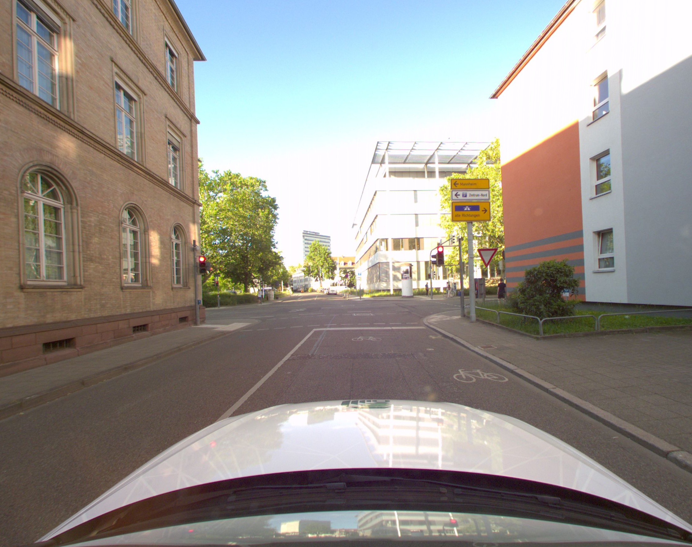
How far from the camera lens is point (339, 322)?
1303 centimetres

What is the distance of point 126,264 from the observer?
10465 mm

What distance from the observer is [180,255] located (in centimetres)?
1410

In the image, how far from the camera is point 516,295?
372 inches

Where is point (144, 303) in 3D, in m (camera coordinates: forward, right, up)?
(10.86, -7.03, -1.06)

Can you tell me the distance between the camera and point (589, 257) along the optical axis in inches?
438

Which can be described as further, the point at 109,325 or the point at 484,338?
the point at 109,325

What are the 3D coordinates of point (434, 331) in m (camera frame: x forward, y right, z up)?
(10.28, 3.16, -2.03)

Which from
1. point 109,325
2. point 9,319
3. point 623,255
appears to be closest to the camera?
point 9,319

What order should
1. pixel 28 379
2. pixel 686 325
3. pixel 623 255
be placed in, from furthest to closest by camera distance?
1. pixel 623 255
2. pixel 686 325
3. pixel 28 379

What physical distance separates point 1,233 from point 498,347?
10.9 m

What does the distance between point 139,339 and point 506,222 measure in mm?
17901

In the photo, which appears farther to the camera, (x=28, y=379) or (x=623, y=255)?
(x=623, y=255)

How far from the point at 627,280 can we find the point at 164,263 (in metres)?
17.0

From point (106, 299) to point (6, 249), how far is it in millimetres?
2846

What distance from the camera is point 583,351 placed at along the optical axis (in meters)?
5.78

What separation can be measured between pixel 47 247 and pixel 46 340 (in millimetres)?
2240

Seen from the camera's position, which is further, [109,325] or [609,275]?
[609,275]

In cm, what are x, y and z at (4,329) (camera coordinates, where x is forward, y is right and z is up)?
(631, -678, -112)

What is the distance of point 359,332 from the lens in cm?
1010

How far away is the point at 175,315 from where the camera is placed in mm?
12725

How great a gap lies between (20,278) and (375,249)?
47.0m

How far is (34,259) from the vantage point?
7.42m
